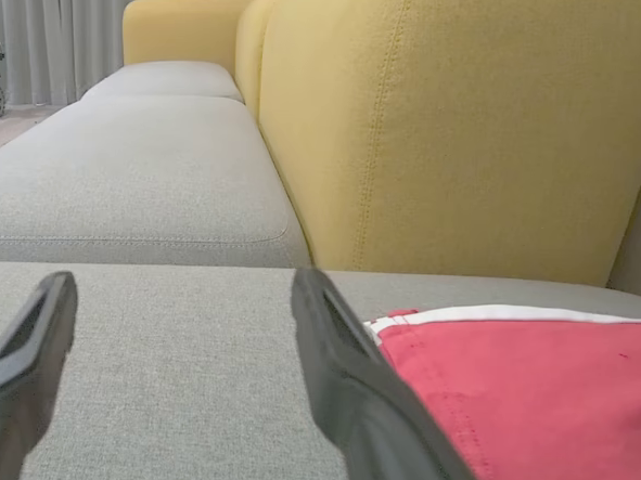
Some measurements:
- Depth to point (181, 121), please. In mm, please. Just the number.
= 1107
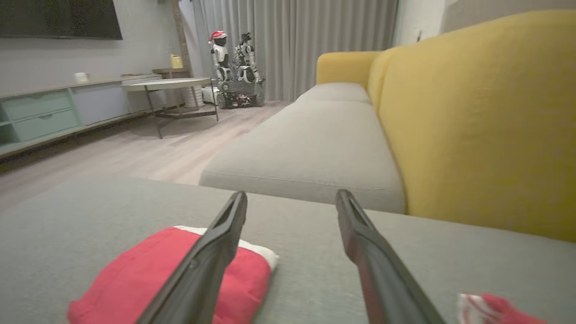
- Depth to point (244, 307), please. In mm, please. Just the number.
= 190
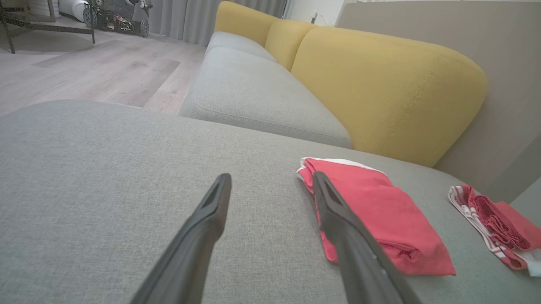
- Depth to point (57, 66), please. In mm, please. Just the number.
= 1206
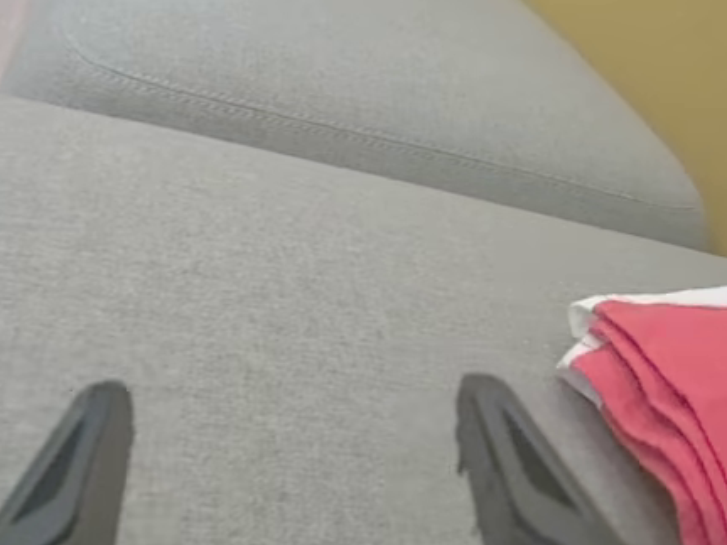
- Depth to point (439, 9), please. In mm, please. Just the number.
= 776
